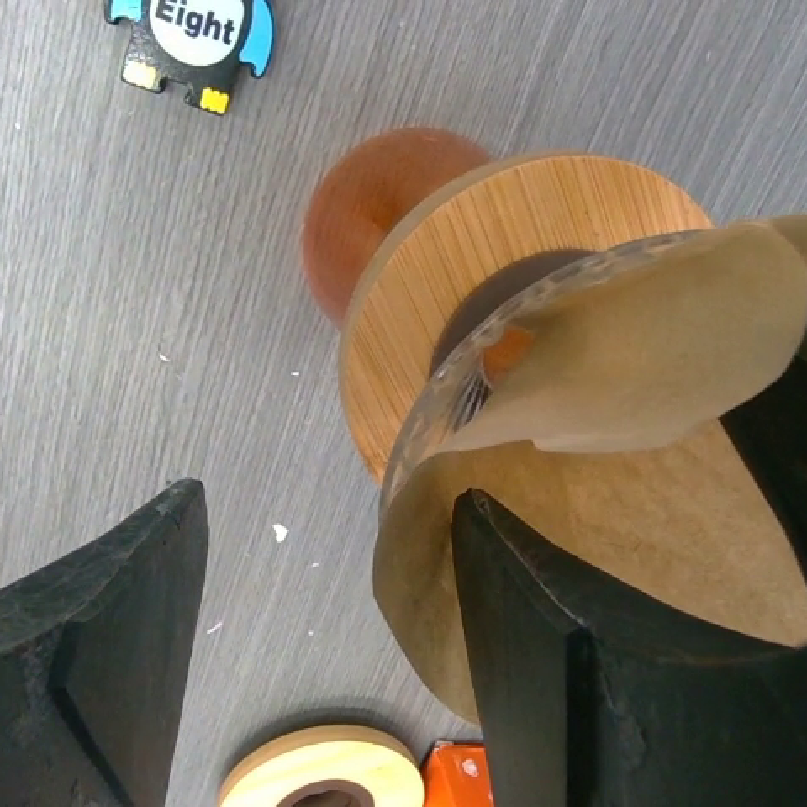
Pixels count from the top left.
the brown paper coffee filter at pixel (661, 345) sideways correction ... right by 4.9 centimetres
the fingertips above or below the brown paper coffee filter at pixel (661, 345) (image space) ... below
